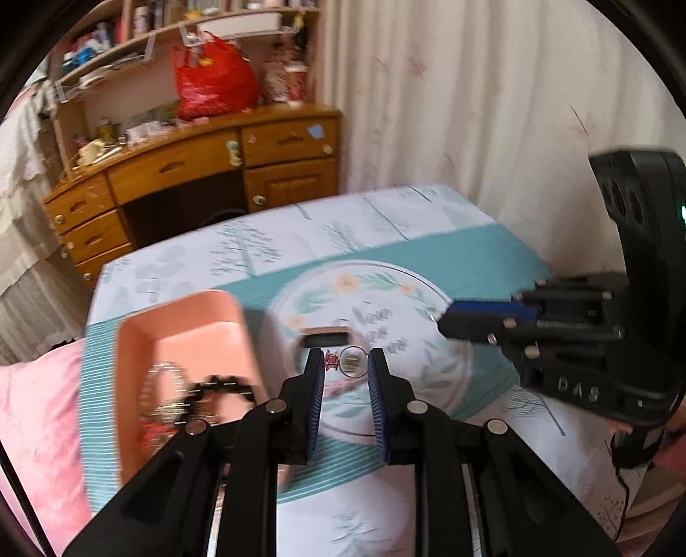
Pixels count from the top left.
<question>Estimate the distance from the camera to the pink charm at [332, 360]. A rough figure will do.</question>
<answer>22 cm.</answer>
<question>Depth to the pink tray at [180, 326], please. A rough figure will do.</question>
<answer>22 cm.</answer>
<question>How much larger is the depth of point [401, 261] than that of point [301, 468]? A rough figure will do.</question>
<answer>16 cm.</answer>
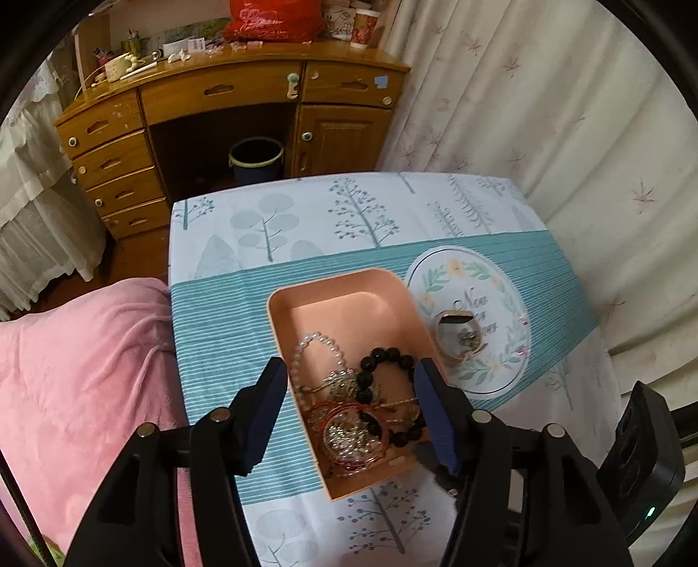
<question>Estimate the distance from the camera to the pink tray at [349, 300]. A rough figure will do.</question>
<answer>28 cm.</answer>
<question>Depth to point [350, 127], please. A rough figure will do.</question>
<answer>81 cm.</answer>
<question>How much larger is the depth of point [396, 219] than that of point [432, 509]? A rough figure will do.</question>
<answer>15 cm.</answer>
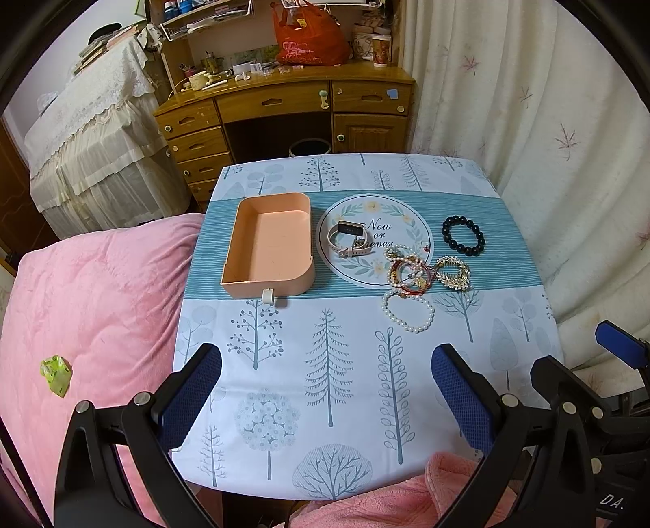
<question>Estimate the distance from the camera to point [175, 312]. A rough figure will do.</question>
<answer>54 cm.</answer>
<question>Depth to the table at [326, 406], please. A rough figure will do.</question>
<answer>29 cm.</answer>
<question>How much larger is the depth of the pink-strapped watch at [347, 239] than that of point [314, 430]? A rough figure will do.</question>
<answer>14 cm.</answer>
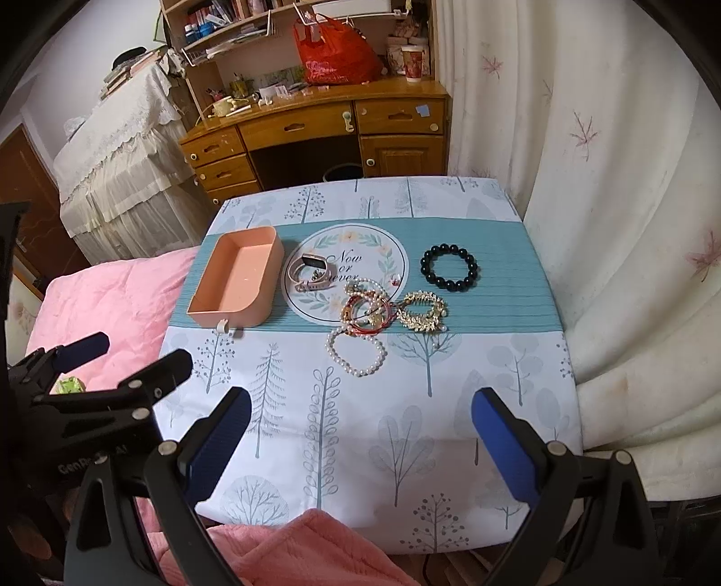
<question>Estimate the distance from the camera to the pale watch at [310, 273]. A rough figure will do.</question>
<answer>44 cm.</answer>
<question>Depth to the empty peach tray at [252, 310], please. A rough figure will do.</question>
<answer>37 cm.</answer>
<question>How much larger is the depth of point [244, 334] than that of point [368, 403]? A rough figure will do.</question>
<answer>7 cm.</answer>
